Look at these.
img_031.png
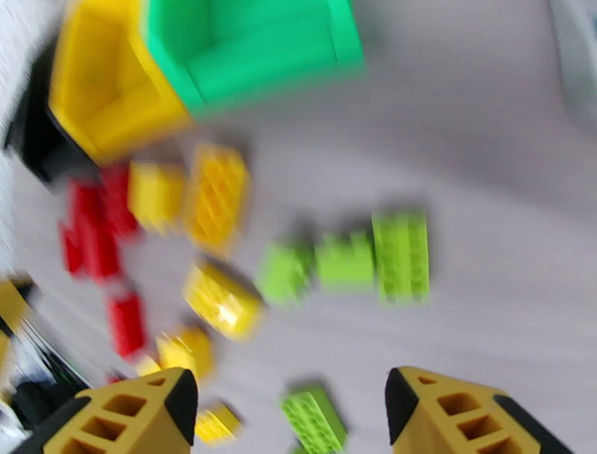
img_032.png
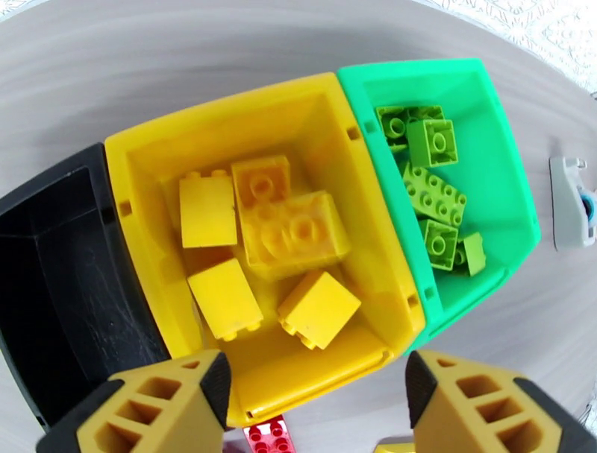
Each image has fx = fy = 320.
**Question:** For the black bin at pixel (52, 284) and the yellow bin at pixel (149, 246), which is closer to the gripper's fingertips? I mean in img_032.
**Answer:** The yellow bin.

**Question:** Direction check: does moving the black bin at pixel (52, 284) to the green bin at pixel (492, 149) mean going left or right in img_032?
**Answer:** Right.

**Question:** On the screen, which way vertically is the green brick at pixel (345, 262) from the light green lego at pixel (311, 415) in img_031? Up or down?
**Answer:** Up.

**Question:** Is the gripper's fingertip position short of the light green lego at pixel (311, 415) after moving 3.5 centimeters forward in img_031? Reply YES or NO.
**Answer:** YES.

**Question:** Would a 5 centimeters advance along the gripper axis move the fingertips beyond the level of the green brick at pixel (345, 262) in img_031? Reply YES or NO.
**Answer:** NO.

